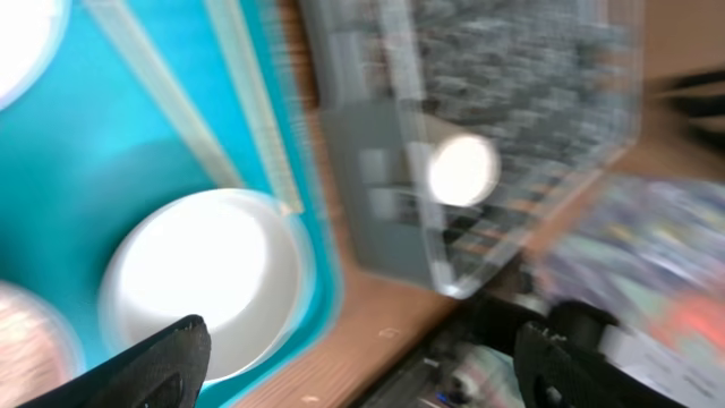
Relative to the camera, pixel (x=258, y=197) sits at a depth of 23 cm.
Relative to the camera, pixel (x=69, y=266) sits at a depth of 21 cm.
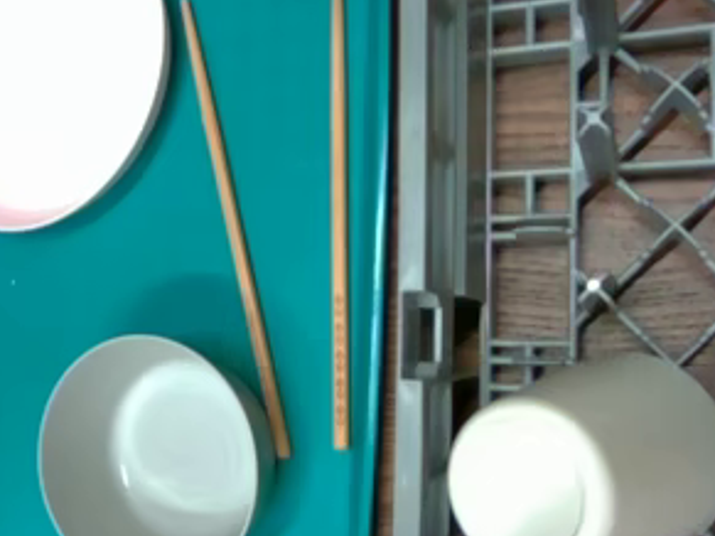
Relative to the camera, pixel (x=347, y=50) sits at a depth of 39 cm.
Relative to the camera, pixel (x=111, y=119) sits at a depth of 42 cm.
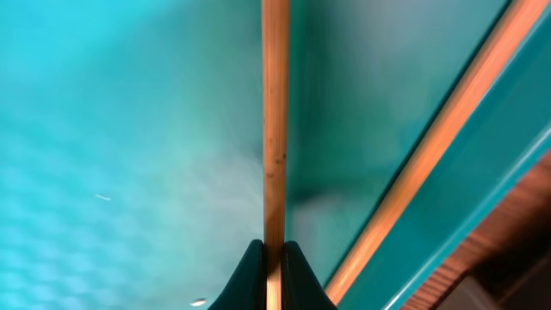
Relative to the camera, pixel (x=40, y=285) sits at a depth of 15 cm.
Relative to the camera, pixel (x=205, y=59) sits at a depth of 9 cm.
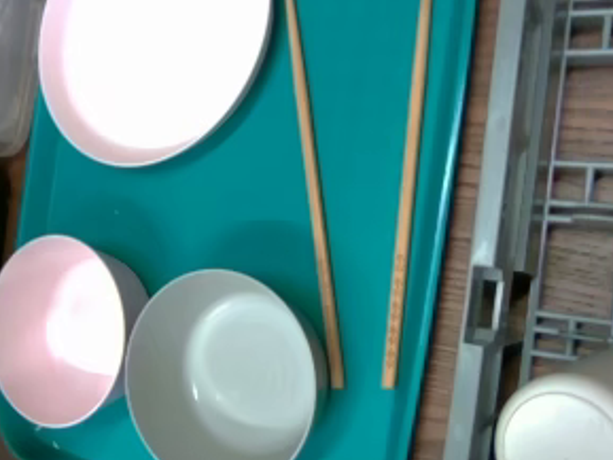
Relative to the camera, pixel (x=329, y=395) sits at a depth of 38 cm.
Relative to the camera, pixel (x=47, y=124) sits at a depth of 49 cm.
